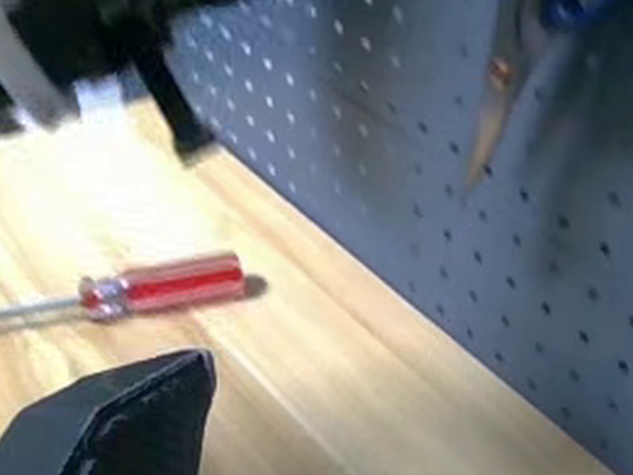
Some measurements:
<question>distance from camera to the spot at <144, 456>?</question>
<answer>about 8.5 cm</answer>
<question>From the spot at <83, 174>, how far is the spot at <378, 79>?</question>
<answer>about 23.7 cm</answer>
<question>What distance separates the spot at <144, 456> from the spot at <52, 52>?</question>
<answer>about 21.4 cm</answer>
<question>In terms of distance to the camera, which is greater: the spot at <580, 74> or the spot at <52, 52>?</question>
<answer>the spot at <580, 74></answer>
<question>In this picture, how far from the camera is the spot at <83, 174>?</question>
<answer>about 65.2 cm</answer>
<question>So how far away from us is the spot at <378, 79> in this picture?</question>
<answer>about 50.6 cm</answer>
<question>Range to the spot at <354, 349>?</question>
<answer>about 49.9 cm</answer>
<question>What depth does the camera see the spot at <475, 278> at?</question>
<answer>about 50.3 cm</answer>
